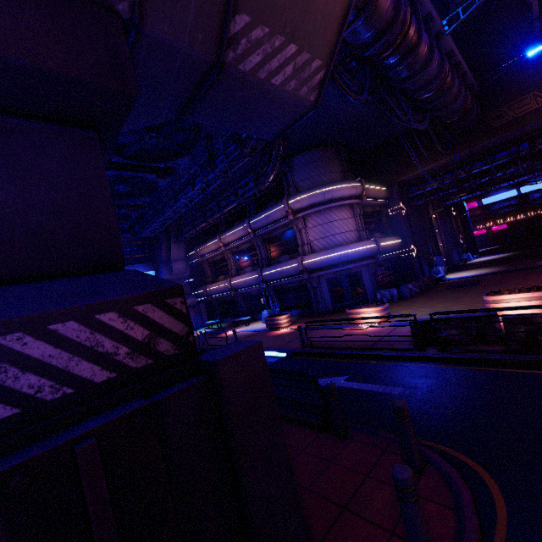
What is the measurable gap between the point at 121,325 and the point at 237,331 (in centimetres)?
2007

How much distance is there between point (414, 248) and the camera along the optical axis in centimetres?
2433

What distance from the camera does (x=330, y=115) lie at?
17.1 metres

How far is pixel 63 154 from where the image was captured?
3270mm

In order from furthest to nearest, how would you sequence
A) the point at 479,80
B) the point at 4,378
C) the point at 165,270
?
the point at 165,270
the point at 479,80
the point at 4,378

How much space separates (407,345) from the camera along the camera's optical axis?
9.79m

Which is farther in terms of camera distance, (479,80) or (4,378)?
(479,80)

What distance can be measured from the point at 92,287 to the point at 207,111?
15.8 ft

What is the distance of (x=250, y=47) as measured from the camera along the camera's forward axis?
5.00m

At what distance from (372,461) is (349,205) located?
18.7 metres

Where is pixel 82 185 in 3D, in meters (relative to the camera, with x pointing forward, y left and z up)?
(3.34, 2.32, 1.06)

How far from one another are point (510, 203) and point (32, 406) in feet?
204

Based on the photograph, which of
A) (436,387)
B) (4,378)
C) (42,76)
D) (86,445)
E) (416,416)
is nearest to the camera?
(86,445)

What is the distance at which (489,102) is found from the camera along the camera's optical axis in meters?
18.4

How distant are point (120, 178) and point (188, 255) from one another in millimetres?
16731

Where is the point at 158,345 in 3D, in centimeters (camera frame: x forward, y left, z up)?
(319, 132, -88)

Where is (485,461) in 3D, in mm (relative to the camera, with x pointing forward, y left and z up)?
(4348, -3444, -3064)

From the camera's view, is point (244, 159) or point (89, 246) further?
point (244, 159)

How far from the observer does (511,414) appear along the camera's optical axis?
5.28 m

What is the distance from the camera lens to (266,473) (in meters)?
3.22

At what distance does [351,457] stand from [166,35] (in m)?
7.62

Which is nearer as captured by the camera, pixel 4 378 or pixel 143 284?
pixel 4 378

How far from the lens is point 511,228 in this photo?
56031mm
